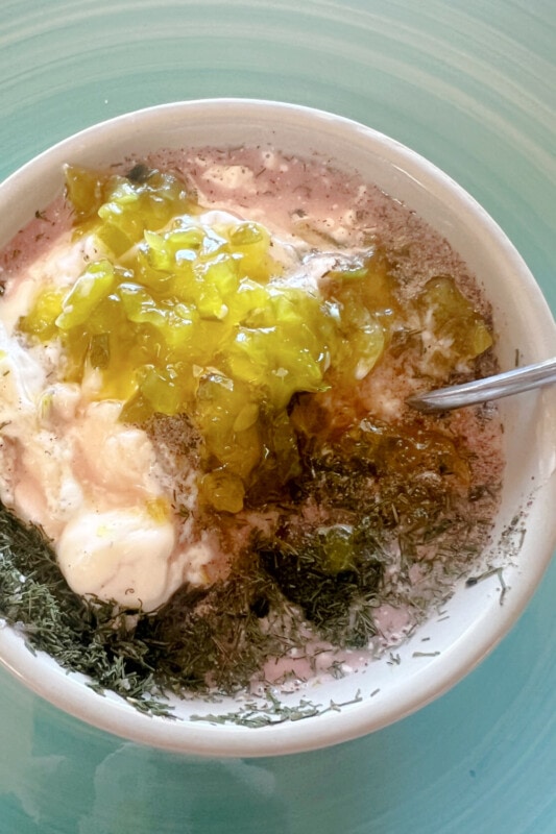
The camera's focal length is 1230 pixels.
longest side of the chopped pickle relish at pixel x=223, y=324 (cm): 8
